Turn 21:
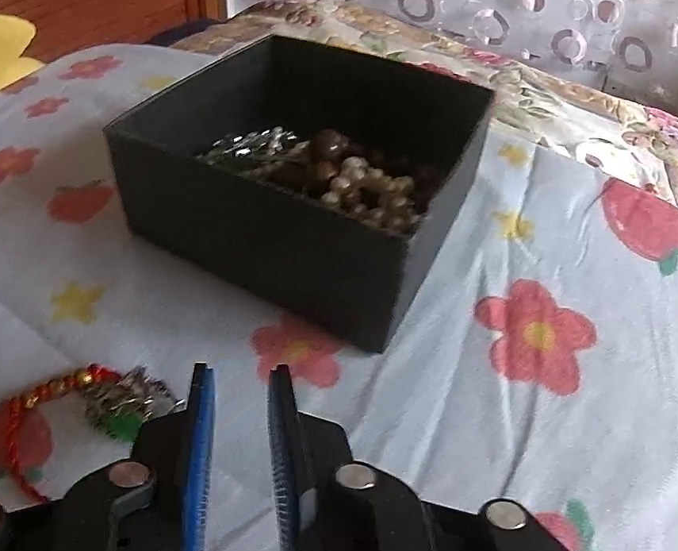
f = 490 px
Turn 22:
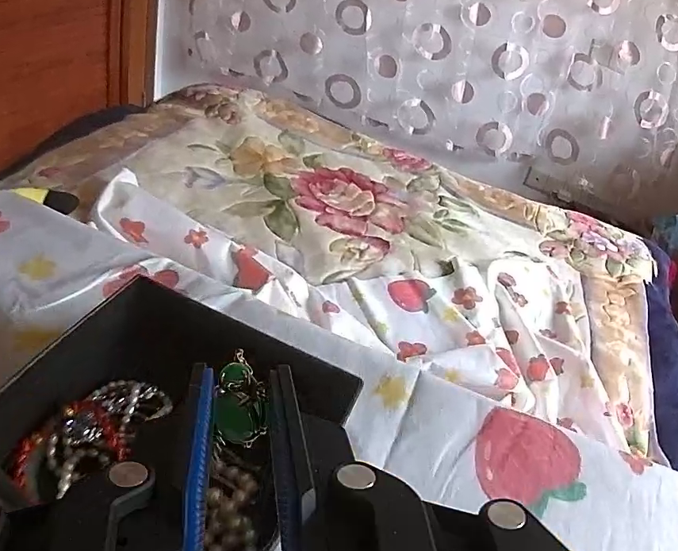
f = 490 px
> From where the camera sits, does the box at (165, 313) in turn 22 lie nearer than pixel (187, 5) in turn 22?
yes
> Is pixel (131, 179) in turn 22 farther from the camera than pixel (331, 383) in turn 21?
yes
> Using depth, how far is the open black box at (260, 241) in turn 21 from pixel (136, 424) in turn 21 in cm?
7.4
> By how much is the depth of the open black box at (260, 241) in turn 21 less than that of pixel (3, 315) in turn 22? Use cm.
9.4
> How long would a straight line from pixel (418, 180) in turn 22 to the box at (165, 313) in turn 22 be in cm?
104.1
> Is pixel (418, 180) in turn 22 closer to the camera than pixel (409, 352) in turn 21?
no
